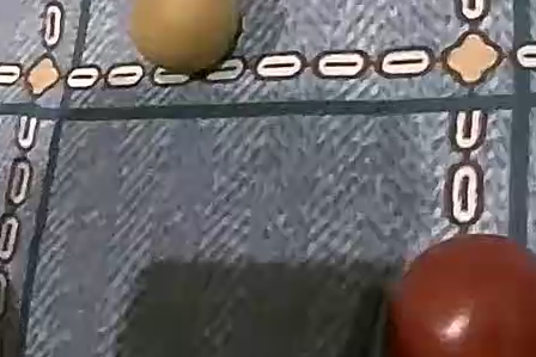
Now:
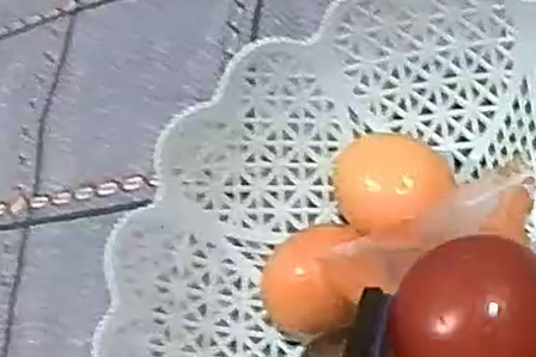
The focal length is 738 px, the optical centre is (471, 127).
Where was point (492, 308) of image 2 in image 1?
moved
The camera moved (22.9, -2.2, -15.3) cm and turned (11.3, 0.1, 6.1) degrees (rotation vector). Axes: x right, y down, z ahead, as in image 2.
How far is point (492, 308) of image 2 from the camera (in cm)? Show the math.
In image 1: it moved, so can't triangulate
Depth ≈ 10.7 cm
